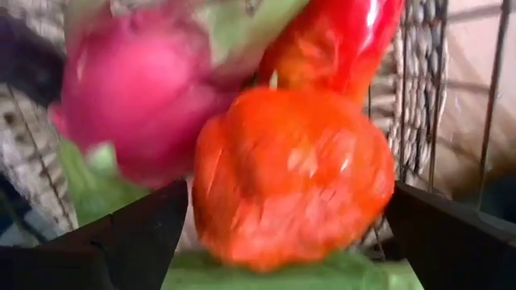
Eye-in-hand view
Input: Which way would you flick the dragon fruit at [138, 89], left or right from the camera's view, to shrink its gap to the orange-red pumpkin at [291, 177]?
Output: Right.
Input: With y pointing up, when moving the mouse from the orange-red pumpkin at [291, 177] to the red pepper at [343, 40], is the vertical offset positive or negative?
Output: Positive.
Input: Which direction, left or right from the camera's perspective, does the dragon fruit at [138, 89] travel if someone pushes it directly away from the red pepper at [343, 40]?
Output: Left.
Input: Counting pixel rows from the top of the image, which of the red pepper at [343, 40] or the dragon fruit at [138, 89] has the lower row index?
Output: The red pepper.
